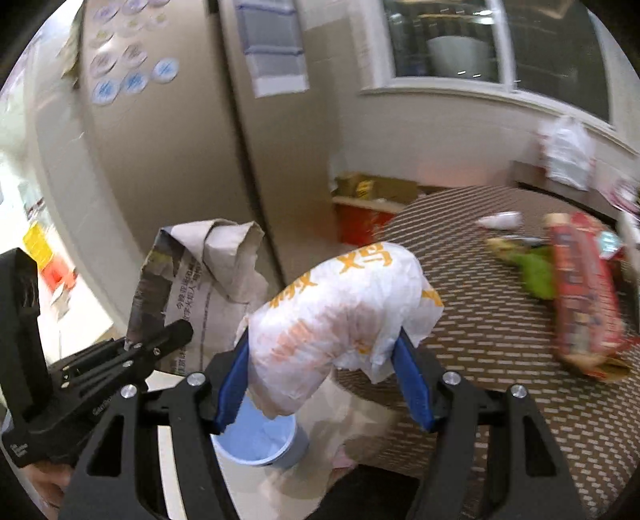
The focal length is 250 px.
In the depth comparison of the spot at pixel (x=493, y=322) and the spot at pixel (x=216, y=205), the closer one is the spot at pixel (x=493, y=322).
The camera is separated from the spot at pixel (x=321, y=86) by 119.2 centimeters.
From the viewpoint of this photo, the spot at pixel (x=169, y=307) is 14.4 centimeters away.
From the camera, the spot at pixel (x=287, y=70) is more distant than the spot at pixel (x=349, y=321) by 61.3 centimeters.
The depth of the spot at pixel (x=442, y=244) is 26.2 centimeters.
